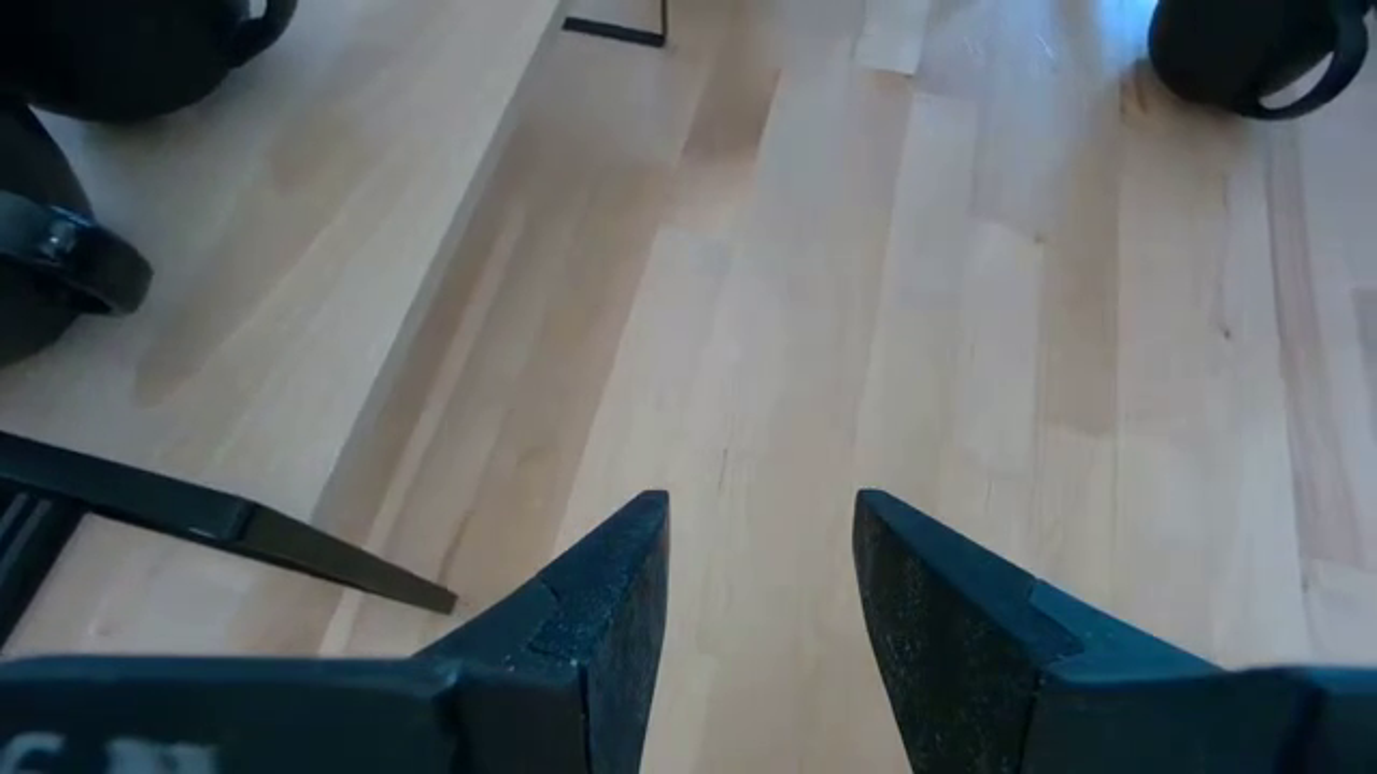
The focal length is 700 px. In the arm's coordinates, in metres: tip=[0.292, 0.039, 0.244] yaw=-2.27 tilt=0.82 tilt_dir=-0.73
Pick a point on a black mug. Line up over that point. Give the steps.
Black mug: at (74, 271)
Where the gripper would land: (704, 672)
Offset right in the picture ≈ -0.182 m
Offset up in the picture ≈ 0.086 m
Picture right, in the arm's axes = (cos(yaw), sin(yaw)) = (cos(-2.27), sin(-2.27)) = (-0.644, -0.765)
Picture up, in the arm's axes = (-sin(yaw), cos(yaw)) = (0.765, -0.644)
Move = offset right · picture right + offset up · picture up = -0.182 · (-0.644, -0.765) + 0.086 · (0.765, -0.644) = (0.183, 0.084) m
New position = tip + move = (0.292, 0.039) + (0.183, 0.084) = (0.475, 0.123) m
Distance to move = √(0.183² + 0.084²) = 0.201 m
Lined up already (within 0.02 m)? 0.201 ≥ 0.02, so no
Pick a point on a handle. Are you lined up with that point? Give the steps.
Handle: at (246, 44)
Where the gripper would land: (704, 672)
Offset right in the picture ≈ -0.176 m
Offset up in the picture ≈ 0.202 m
Picture right, in the arm's axes = (cos(yaw), sin(yaw)) = (cos(-2.27), sin(-2.27)) = (-0.644, -0.765)
Picture up, in the arm's axes = (-sin(yaw), cos(yaw)) = (0.765, -0.644)
Move = offset right · picture right + offset up · picture up = -0.176 · (-0.644, -0.765) + 0.202 · (0.765, -0.644) = (0.268, 0.005) m
New position = tip + move = (0.292, 0.039) + (0.268, 0.005) = (0.560, 0.044) m
Distance to move = √(0.268² + 0.005²) = 0.268 m
Lined up (within 0.02 m)? 0.268 ≥ 0.02, so no
